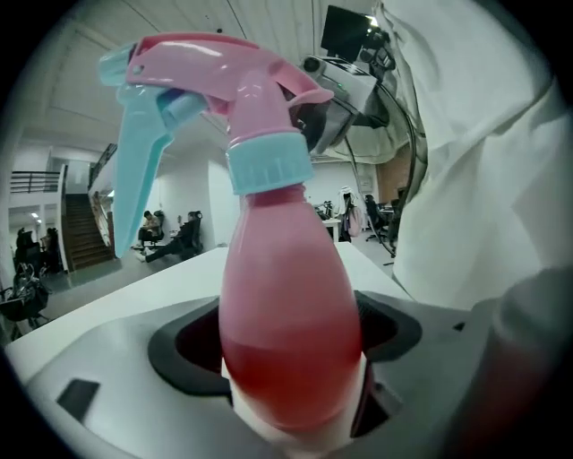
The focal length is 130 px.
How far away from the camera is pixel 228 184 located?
3.196 m

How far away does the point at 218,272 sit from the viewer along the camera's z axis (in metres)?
0.432

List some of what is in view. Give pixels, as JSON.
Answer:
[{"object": "pink spray bottle", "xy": [287, 304]}]

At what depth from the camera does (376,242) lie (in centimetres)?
331.7

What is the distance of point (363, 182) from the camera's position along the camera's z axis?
420.4 cm

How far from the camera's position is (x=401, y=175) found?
2.775 meters

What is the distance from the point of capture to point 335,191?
4453mm
